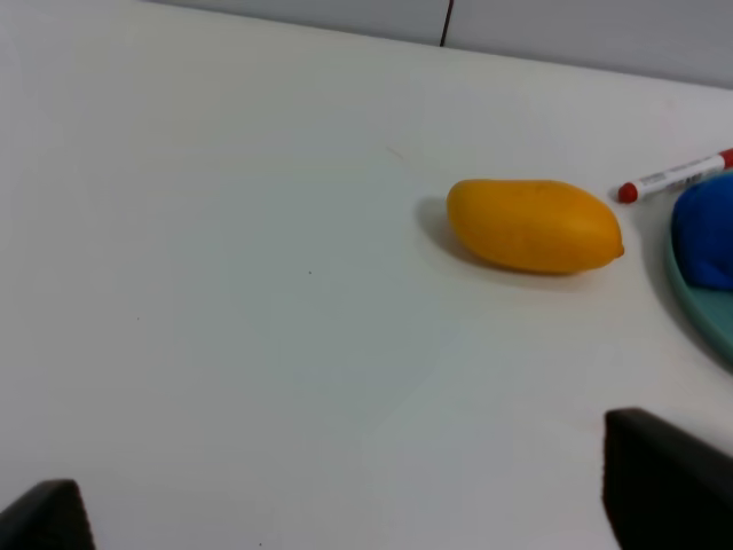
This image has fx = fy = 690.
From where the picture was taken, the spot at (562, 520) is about 15.3 inches away.
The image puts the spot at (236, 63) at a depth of 24.7 inches.
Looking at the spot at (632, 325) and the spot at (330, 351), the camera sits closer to the spot at (330, 351).
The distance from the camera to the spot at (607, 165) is 24.1 inches.
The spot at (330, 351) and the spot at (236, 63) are 12.6 inches apart.
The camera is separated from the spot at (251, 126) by 22.4 inches.
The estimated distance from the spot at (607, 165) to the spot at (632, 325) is 6.7 inches.
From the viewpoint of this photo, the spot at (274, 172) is 21.2 inches away.
